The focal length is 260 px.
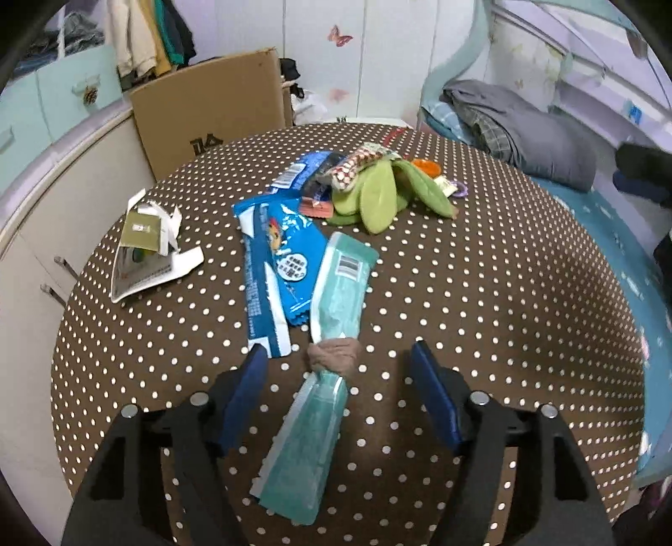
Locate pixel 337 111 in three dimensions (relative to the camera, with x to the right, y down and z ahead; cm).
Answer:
(-0.1, -93.7, 121.7)

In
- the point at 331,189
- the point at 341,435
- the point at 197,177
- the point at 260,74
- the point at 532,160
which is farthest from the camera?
the point at 532,160

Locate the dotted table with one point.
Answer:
(483,293)

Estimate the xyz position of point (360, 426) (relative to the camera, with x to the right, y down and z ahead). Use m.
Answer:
(0.010, 0.067, 0.104)

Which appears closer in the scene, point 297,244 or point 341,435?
point 341,435

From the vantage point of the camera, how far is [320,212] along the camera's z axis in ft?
0.603

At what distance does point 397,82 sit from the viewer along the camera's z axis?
1096mm

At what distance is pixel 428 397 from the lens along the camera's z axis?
8.9cm

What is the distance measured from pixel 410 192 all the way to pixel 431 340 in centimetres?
12.6

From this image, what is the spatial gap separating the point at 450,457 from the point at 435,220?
16.7 centimetres

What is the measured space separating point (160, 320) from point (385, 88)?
1.520 m

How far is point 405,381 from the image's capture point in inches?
4.63

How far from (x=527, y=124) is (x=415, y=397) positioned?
1285mm

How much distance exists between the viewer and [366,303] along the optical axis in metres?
0.145

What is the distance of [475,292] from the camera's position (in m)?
0.151

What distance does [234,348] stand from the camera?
126 mm

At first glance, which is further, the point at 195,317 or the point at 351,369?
the point at 195,317

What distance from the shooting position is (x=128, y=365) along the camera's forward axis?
4.46 inches
